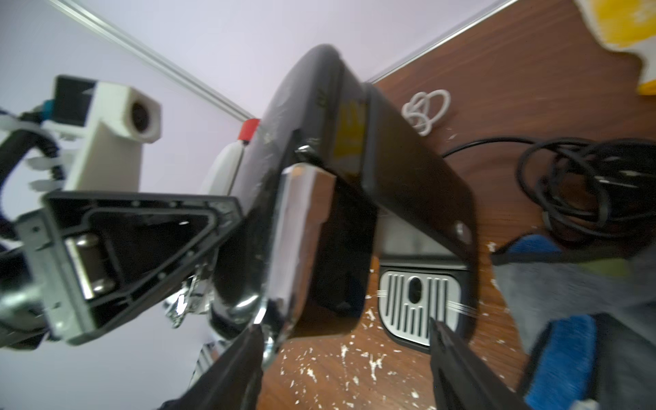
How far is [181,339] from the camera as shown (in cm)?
70.9

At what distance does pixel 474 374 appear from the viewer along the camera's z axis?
0.212 ft

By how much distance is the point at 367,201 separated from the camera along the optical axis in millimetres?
155

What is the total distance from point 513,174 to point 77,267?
14.07 inches

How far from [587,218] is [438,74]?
0.301 meters

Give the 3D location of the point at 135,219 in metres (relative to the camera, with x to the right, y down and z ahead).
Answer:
(-0.106, 0.006, 0.120)

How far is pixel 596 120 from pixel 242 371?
34.3 centimetres

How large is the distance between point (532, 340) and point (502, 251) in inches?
3.07

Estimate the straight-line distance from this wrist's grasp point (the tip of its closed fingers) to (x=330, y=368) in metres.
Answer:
0.313

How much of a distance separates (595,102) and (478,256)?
181mm

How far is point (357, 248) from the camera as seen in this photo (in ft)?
0.505

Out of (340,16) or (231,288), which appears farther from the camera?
(340,16)

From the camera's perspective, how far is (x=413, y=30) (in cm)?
44.2

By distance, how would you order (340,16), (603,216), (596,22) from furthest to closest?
(340,16) → (596,22) → (603,216)

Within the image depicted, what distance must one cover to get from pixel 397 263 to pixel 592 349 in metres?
0.169

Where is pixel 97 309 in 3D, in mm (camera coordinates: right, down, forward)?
(-112, 44, 107)

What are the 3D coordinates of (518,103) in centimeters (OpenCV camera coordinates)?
(22.1, -11.8, 28.1)

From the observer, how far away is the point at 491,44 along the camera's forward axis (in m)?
0.341

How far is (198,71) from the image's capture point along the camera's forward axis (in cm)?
69.4

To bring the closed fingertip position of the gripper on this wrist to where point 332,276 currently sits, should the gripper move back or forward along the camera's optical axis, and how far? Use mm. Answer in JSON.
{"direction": "forward", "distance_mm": 42}

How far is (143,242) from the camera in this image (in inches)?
4.76

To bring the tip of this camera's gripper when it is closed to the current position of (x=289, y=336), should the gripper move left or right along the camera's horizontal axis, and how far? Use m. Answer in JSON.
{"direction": "left", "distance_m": 0.024}

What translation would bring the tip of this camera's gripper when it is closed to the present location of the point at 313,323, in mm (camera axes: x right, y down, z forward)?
(-14, 9, 31)

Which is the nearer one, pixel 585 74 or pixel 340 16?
pixel 585 74

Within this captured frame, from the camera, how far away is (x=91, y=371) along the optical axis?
582 mm

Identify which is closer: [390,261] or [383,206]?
[383,206]

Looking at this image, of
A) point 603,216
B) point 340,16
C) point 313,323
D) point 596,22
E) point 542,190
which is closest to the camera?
point 313,323
